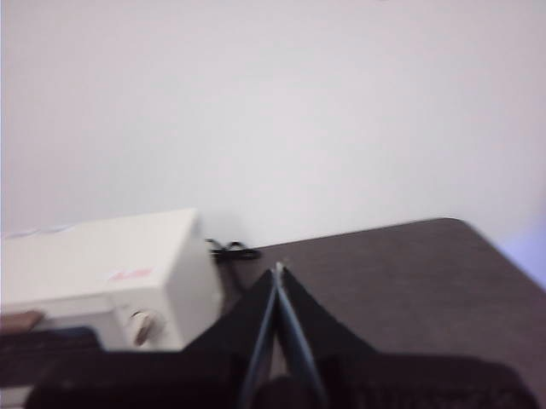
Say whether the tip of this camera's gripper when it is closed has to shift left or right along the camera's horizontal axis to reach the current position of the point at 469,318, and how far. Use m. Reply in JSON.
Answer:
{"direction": "right", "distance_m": 0.287}

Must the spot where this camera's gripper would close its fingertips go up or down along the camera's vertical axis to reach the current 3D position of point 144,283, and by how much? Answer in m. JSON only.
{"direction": "down", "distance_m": 0.063}

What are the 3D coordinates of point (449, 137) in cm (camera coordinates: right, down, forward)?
(34.9, -13.6, 79.6)

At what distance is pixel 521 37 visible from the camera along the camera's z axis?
71.9 centimetres

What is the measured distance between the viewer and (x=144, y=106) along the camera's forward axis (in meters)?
0.728

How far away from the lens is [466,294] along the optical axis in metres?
0.632

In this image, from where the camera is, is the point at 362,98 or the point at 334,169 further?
the point at 334,169

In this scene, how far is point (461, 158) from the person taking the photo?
2.679 ft

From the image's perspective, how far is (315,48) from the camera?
2.318ft

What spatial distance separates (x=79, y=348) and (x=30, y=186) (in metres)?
0.459

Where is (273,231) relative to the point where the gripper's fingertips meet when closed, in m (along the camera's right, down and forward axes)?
(-0.014, 0.038, 0.733)

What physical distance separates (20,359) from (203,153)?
45.2 cm

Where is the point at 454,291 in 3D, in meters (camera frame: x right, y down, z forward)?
(0.290, 0.148, 0.643)

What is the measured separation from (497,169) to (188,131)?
2.145ft

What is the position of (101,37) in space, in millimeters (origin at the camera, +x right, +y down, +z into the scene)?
(-311, -292, 677)

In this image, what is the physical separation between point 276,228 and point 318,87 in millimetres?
318

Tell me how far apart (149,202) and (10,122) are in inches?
11.37

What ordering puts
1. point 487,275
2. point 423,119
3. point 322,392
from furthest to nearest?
point 423,119
point 487,275
point 322,392

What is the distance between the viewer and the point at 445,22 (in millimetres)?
701

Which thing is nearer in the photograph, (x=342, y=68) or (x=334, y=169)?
(x=342, y=68)

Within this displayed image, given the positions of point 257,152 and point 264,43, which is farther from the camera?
point 257,152

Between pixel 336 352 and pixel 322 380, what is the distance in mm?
12

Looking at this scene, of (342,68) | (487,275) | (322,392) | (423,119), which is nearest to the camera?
(322,392)

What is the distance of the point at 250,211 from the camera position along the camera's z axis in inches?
33.12

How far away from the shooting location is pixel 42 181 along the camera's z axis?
30.38 inches

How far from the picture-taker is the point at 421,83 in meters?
0.745

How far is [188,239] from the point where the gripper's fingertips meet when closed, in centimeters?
41.5
